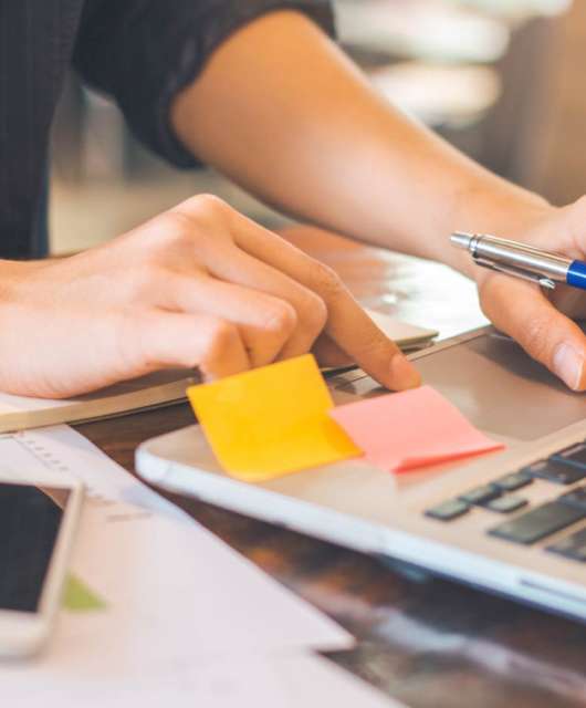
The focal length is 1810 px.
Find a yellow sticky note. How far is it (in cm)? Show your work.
Pixel: (271, 420)
Edge pixels: (194, 409), (344, 431)
Size in the image = √((344 - 194)² + (431 - 409)²) = 152 px
Real size ≈ 4.9 cm
Depth = focal length × real size / size in the image = 1810 × 4.9 / 152 = 58.3 cm
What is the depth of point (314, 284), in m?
0.660
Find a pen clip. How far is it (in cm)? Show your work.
Pixel: (516, 272)
Edge pixels: (472, 257), (554, 284)
Size in the image = √((554 - 472)² + (284 - 257)²) = 86 px
Real size ≈ 3.5 cm
Depth = focal length × real size / size in the image = 1810 × 3.5 / 86 = 73.7 cm
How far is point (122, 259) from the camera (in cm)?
64.8
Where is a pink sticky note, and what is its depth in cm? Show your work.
Pixel: (411, 430)
Edge pixels: (334, 419), (502, 446)
Size in the image = √((502 - 334)² + (446 - 419)²) = 170 px
Real size ≈ 5.6 cm
Depth = focal length × real size / size in the image = 1810 × 5.6 / 170 = 59.6 cm
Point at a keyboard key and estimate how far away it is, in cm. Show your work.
Pixel: (539, 523)
Edge pixels: (491, 534), (585, 511)
Size in the image = √((585 - 491)² + (534 - 511)²) = 97 px
Real size ≈ 2.8 cm
Depth = focal length × real size / size in the image = 1810 × 2.8 / 97 = 52.2 cm
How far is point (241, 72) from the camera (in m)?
0.964
